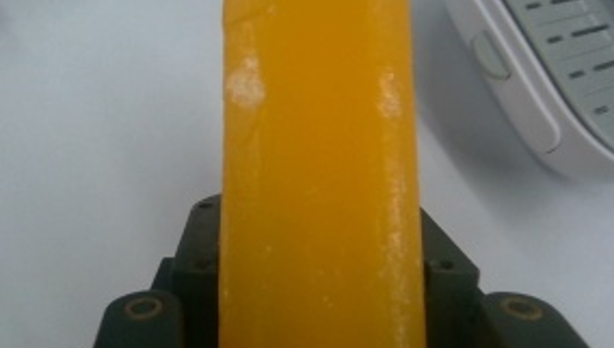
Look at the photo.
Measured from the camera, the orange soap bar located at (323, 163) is 7.2 centimetres away.
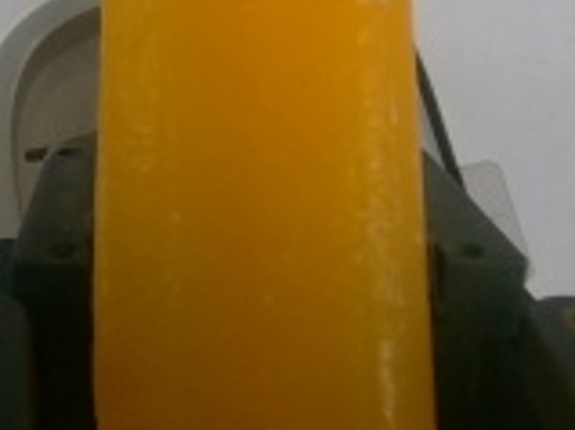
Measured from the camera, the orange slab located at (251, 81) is 7.1 centimetres away.
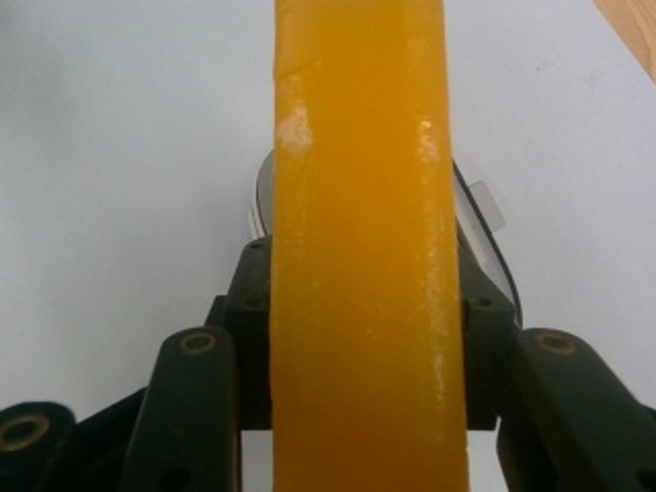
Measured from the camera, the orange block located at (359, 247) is 7.1 centimetres away.
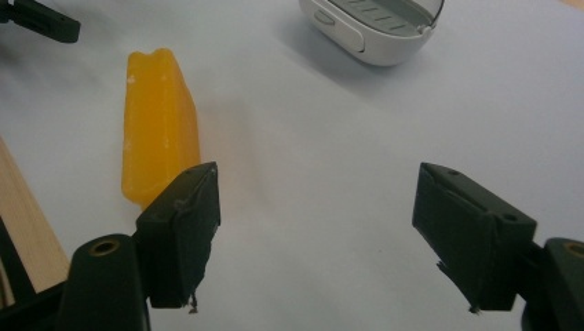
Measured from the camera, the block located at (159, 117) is 17.1 centimetres away.
